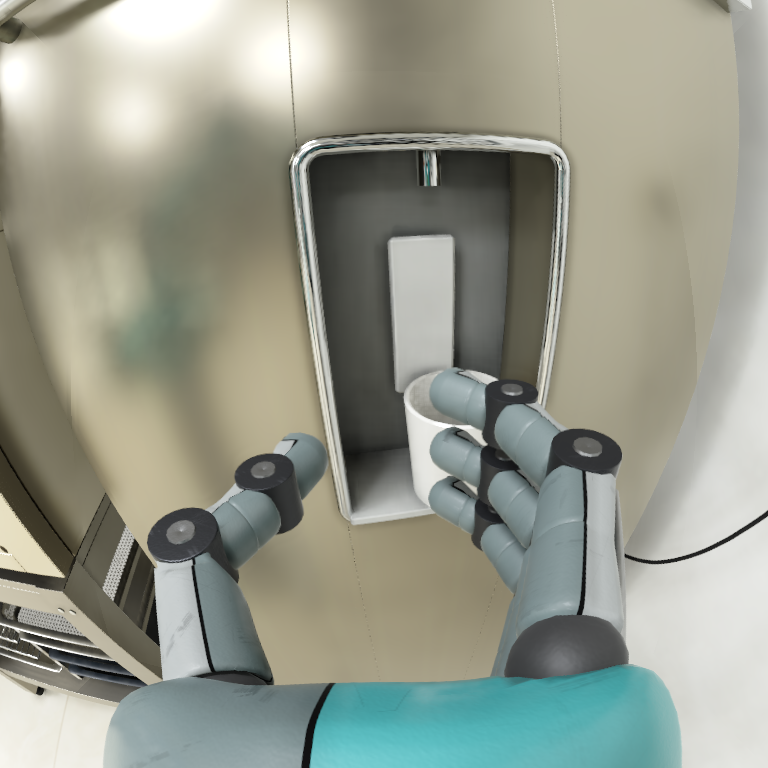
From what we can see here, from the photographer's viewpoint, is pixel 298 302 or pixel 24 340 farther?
pixel 24 340

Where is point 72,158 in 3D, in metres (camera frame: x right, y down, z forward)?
(-0.181, -0.131, 0.155)

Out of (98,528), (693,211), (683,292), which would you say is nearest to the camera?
(693,211)

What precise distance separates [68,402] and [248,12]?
0.290 m

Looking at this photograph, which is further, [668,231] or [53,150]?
[668,231]

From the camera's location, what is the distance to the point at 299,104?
0.521ft

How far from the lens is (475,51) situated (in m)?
0.151

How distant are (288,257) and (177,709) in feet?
0.656

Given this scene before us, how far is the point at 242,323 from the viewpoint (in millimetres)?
214

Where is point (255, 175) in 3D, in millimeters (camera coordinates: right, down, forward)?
(-65, -105, 175)

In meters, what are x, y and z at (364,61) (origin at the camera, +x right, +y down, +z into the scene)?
(-0.010, -0.158, 0.151)

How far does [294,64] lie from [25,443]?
37.6 cm

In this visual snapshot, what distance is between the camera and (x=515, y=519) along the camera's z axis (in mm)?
87

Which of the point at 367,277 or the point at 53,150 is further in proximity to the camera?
the point at 367,277

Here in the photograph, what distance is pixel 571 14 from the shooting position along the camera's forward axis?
14.0 cm

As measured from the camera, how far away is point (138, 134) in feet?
0.509

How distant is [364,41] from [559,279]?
17.2cm

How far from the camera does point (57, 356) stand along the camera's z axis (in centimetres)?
22.2

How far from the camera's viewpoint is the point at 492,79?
160 millimetres

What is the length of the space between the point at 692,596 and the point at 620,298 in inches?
25.04

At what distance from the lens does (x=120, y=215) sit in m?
0.177

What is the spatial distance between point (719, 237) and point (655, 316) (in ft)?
0.362

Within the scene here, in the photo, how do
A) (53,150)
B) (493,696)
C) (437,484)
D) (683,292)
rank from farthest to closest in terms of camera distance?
(683,292) → (53,150) → (437,484) → (493,696)
